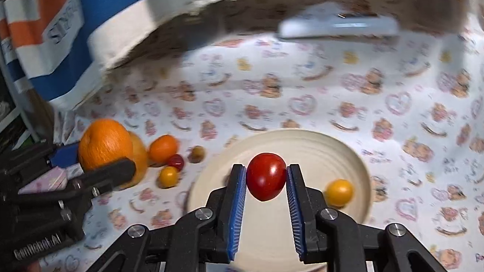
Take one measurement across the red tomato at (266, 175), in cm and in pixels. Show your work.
True span ≈ 2.7 cm
Edges: (266, 152), (266, 200)
Apparent span = 200 - 152 = 48 px
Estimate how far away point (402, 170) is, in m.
0.231
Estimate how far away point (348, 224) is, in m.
0.068
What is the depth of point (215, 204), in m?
0.086
